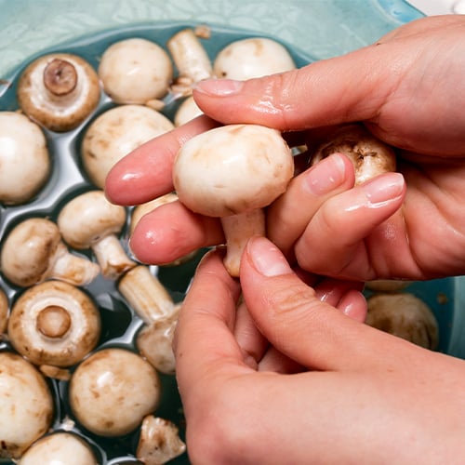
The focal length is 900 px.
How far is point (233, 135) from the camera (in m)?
0.30
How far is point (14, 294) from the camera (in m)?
0.42
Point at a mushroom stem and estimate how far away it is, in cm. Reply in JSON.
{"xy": [241, 235], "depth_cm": 32.7}
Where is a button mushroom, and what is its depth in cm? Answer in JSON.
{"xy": [232, 180], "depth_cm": 29.4}
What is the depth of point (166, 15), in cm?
46.9
